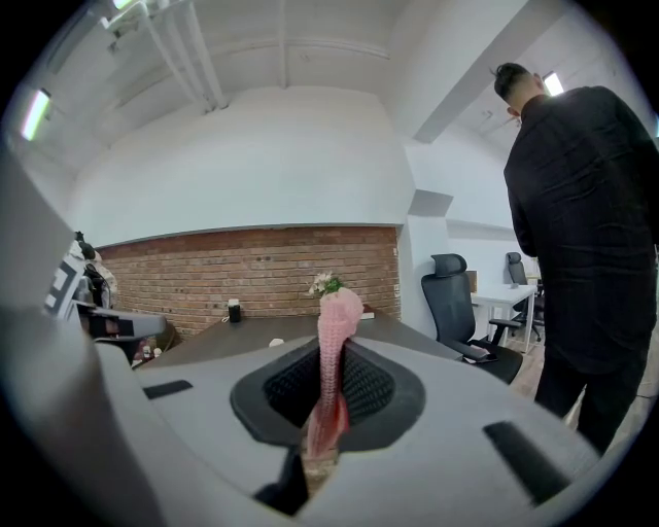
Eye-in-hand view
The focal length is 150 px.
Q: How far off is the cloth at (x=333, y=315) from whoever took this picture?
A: Depth: 0.091 meters.
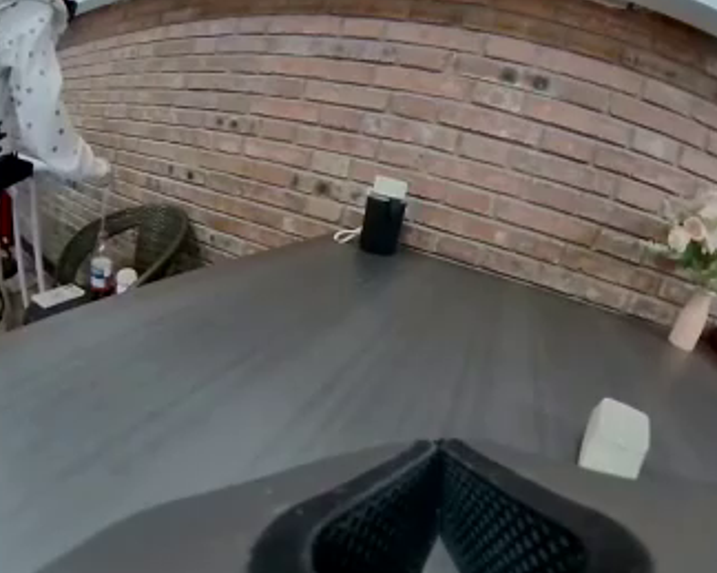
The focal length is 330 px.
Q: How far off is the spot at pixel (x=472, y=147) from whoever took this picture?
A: Depth: 0.669 meters.
